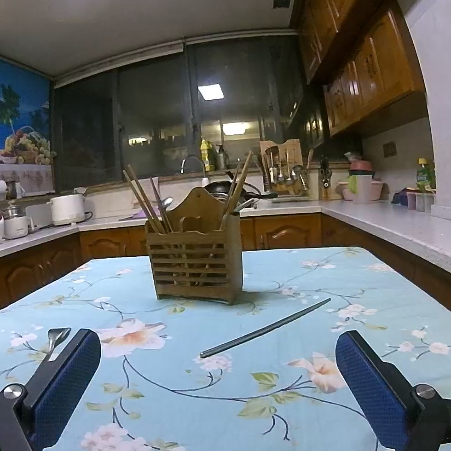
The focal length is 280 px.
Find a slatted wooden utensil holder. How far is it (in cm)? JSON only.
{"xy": [196, 262], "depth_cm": 42.6}
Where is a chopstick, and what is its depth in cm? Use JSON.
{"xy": [303, 312], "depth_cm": 35.6}
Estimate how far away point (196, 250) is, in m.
0.421
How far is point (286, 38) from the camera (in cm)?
188.7
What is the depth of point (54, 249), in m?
1.308
